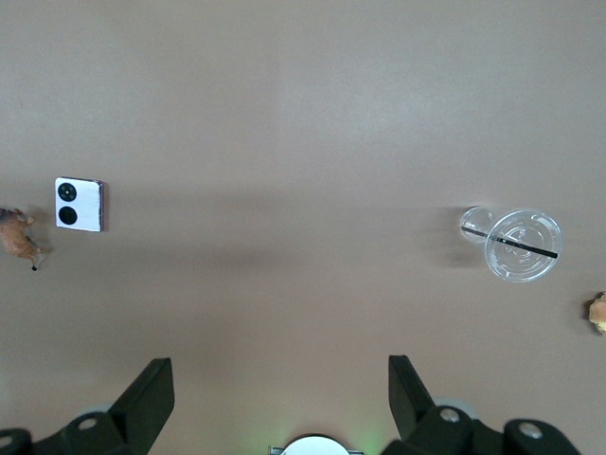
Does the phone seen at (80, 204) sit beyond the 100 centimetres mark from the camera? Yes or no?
No
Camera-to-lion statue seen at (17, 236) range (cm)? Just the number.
58.5
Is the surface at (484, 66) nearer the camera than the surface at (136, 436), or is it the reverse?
surface at (136, 436)
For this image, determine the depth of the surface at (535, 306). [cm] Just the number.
63.1
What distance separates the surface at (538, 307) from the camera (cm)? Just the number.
63.1
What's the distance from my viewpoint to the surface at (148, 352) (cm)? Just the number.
67.7
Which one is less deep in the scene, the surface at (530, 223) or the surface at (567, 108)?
surface at (530, 223)
